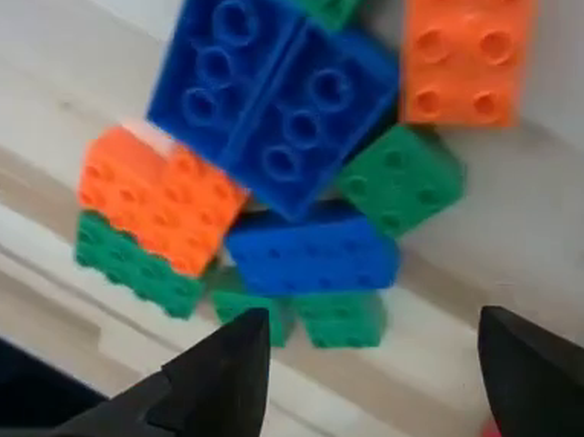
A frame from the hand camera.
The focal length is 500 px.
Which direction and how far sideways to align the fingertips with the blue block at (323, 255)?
left by 1.0 centimeters
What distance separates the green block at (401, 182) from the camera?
15.7 centimeters
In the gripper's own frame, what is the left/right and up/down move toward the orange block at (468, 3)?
right by 2.5 centimeters; up by 6.9 centimeters
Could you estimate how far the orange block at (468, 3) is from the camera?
12.0 centimeters
